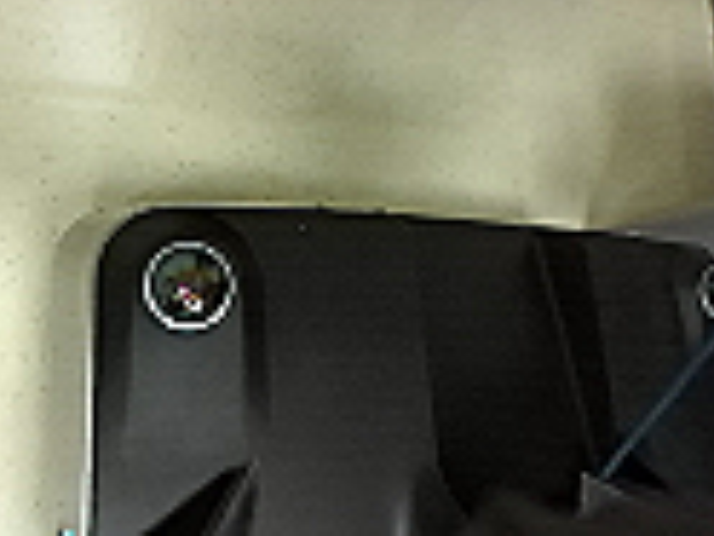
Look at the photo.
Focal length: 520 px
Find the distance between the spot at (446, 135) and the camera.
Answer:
811 millimetres
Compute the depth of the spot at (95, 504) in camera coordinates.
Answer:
279 millimetres
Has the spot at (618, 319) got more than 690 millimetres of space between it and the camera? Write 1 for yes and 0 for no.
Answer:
0
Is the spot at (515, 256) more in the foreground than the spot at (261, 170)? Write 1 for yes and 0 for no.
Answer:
1
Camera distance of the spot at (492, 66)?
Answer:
874 millimetres
